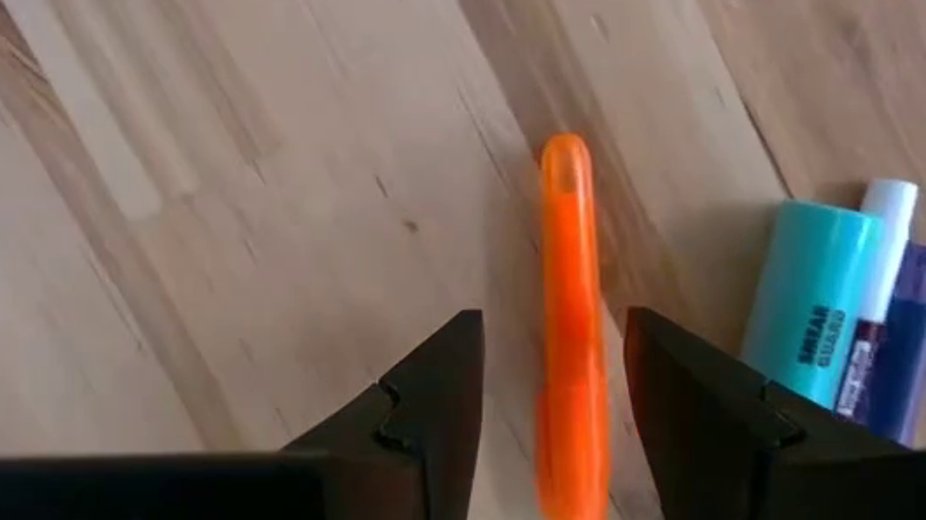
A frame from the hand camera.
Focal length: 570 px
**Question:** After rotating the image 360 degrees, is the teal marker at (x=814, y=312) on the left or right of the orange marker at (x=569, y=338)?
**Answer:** Right.

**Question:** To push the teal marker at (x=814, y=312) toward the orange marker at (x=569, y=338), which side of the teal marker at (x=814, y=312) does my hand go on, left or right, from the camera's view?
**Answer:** Right.

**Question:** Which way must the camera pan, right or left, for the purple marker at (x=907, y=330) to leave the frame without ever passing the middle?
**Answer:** Left.

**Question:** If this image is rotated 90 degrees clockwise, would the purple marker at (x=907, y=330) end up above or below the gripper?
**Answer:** Below.

